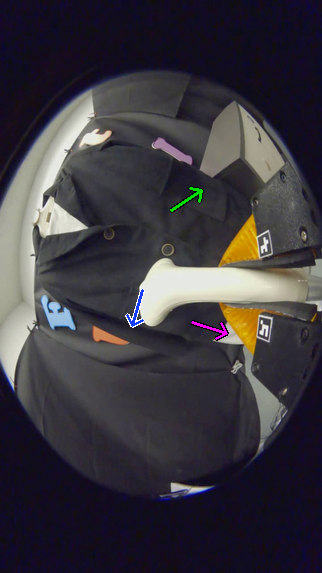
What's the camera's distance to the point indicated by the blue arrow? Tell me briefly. 289 mm or so.
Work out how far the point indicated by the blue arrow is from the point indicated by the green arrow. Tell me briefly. About 326 mm apart.
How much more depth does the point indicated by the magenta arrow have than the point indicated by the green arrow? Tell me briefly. Close to 53 mm.
